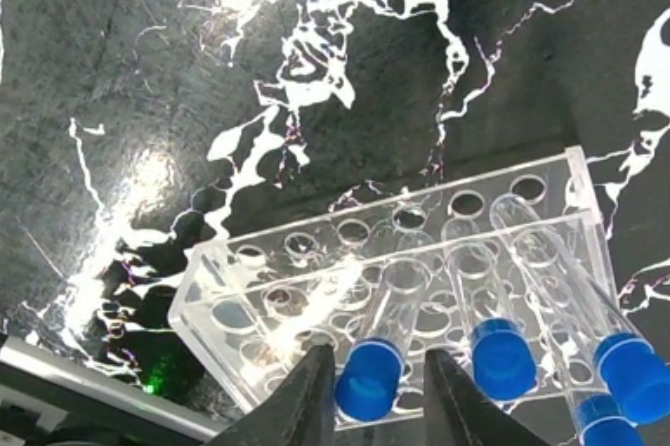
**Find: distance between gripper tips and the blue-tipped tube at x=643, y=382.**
2.2 inches

